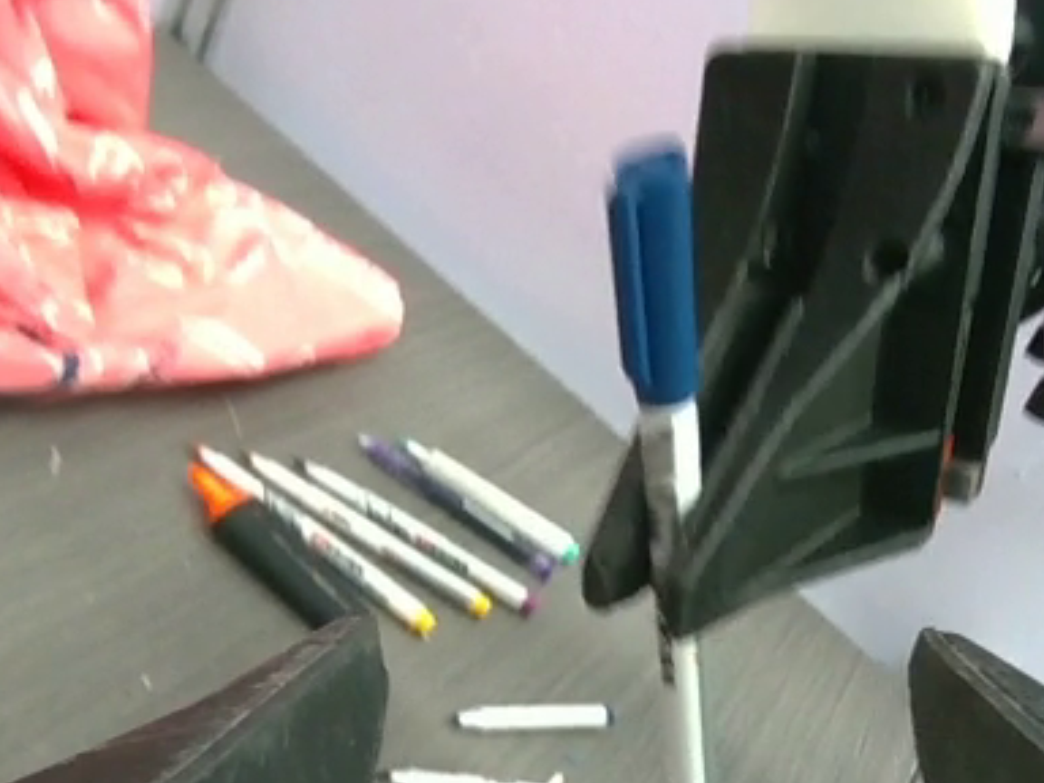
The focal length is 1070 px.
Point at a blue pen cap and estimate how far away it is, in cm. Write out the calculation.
Pixel: (651, 235)
Edges: (647, 149), (659, 404)
Apparent span = sqrt((659 - 647)^2 + (404 - 149)^2) = 255 px
Actual span ≈ 4.1 cm
Depth = focal length * actual span / apparent span = 1070 * 4.1 / 255 = 17.2 cm
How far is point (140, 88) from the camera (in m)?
0.518
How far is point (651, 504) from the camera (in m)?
0.192
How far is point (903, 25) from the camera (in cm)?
22.0
